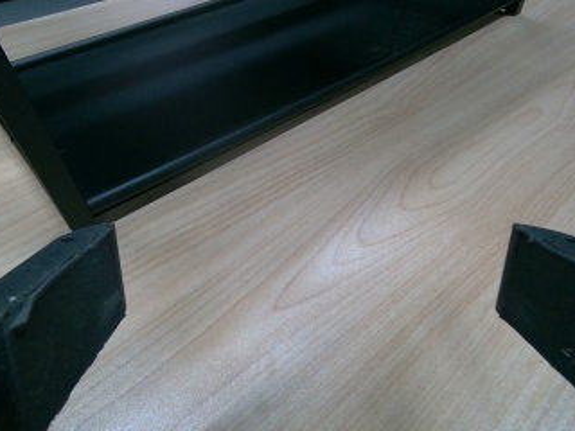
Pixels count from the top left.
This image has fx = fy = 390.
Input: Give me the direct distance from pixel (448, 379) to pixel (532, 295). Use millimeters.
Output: About 91 mm
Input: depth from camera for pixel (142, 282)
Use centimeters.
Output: About 19.9 cm
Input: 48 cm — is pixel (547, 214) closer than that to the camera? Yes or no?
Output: Yes
